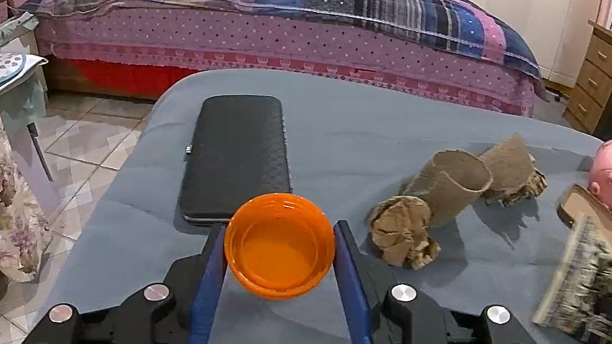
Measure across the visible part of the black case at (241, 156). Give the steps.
Actual size ≈ 8.2 cm
Opposite edges: (185, 163), (286, 152)
Size in the image = √((286 - 185)² + (163 - 152)²) = 102 px
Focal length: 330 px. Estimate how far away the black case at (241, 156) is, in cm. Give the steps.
Distance from the camera = focal length · actual size / size in the image = 330 · 8.2 / 102 = 26.5 cm
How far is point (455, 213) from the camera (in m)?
0.206
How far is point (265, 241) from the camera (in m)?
0.118
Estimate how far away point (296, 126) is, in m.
0.316
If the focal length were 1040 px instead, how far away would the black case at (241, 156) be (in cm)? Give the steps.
Distance from the camera = focal length · actual size / size in the image = 1040 · 8.2 / 102 = 83.6 cm
